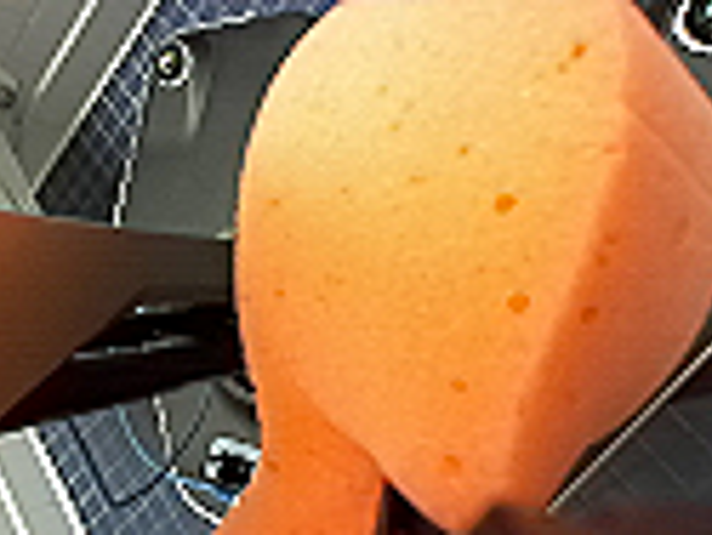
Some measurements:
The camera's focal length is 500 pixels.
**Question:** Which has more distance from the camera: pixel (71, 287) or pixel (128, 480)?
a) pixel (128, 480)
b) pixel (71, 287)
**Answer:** a) pixel (128, 480)

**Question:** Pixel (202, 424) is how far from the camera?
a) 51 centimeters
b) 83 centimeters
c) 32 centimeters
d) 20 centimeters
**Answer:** a) 51 centimeters

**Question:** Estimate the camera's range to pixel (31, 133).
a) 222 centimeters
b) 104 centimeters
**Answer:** b) 104 centimeters

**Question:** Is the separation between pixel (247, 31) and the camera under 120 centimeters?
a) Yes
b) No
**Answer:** a) Yes

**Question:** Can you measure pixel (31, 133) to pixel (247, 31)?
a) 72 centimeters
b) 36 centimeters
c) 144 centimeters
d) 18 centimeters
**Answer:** a) 72 centimeters

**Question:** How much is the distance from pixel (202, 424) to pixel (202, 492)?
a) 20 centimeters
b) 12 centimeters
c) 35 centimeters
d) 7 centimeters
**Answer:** d) 7 centimeters

